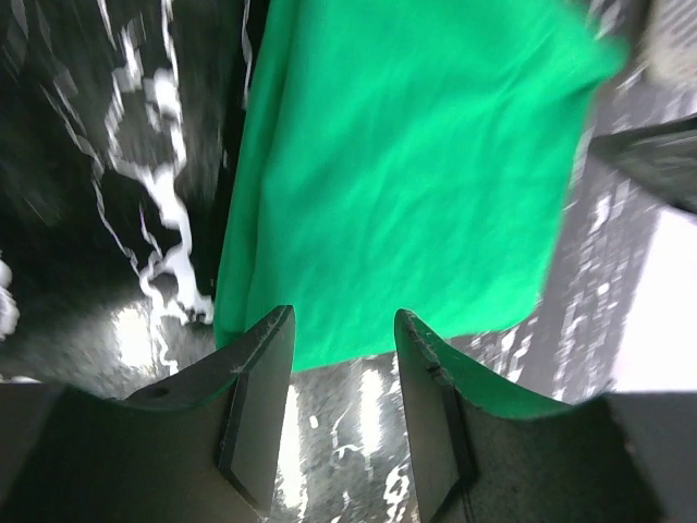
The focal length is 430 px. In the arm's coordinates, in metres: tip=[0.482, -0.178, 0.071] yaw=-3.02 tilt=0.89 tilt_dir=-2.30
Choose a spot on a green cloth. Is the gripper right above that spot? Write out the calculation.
Green cloth: at (415, 125)
Going straight down, the gripper lands at: (298, 297)
Gap right in the picture ≈ 0.063 m
Gap up in the picture ≈ 0.065 m
Picture right, in the arm's axes = (cos(yaw), sin(yaw)) = (cos(-3.02), sin(-3.02)) = (-0.993, -0.121)
Picture up, in the arm's axes = (-sin(yaw), cos(yaw)) = (0.121, -0.993)
Move = gap right × picture right + gap up × picture up = 0.063 × (-0.993, -0.121) + 0.065 × (0.121, -0.993) = (-0.055, -0.072) m
New position = tip + move = (0.482, -0.178) + (-0.055, -0.072) = (0.427, -0.250) m
Distance to move = √((-0.055)² + (-0.072)²) = 0.091 m
Lined up (within 0.02 m)? 0.091 ≥ 0.02, so no
